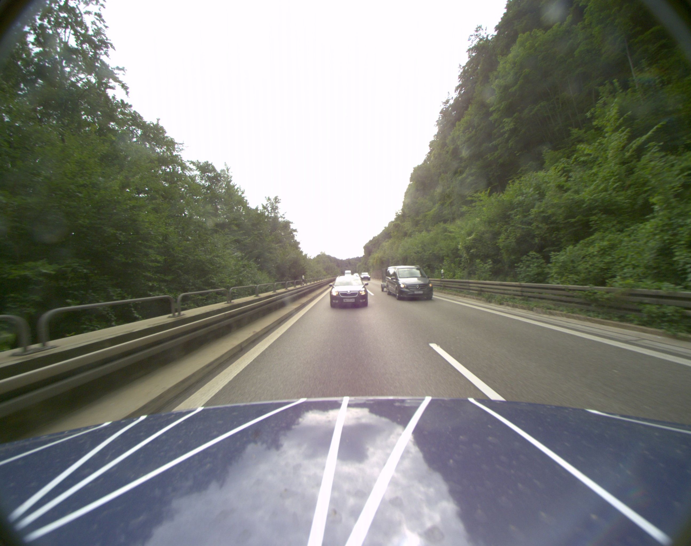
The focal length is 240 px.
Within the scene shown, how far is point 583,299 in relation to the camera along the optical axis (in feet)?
22.1

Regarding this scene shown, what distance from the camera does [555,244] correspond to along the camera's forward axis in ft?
35.7

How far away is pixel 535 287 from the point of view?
397 inches

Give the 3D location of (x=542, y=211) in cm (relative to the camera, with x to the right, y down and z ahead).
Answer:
(864, -284, 1069)

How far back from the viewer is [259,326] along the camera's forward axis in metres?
7.44

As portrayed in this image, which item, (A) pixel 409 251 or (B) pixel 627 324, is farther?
(A) pixel 409 251

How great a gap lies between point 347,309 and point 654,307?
889 centimetres

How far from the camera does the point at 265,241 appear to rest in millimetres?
35906

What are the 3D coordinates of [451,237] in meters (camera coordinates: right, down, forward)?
(9.31, -3.39, 21.53)

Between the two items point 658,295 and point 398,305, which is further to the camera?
point 398,305

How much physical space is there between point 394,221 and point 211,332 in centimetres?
7298

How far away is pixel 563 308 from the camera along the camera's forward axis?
743cm

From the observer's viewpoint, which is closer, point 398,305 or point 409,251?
point 398,305

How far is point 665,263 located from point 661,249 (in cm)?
40

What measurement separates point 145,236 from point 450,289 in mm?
15988

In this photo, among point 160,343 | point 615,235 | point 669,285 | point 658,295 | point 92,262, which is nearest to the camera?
point 160,343

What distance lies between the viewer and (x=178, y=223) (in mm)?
12778

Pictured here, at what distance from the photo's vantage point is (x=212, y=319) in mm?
5290

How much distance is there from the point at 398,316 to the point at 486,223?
9935 millimetres

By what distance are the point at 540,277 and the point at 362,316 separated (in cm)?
766

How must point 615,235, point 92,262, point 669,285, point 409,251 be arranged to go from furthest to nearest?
point 409,251, point 92,262, point 615,235, point 669,285

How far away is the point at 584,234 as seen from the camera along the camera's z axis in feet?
32.6

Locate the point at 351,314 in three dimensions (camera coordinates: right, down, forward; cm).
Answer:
(20, 158, 1002)
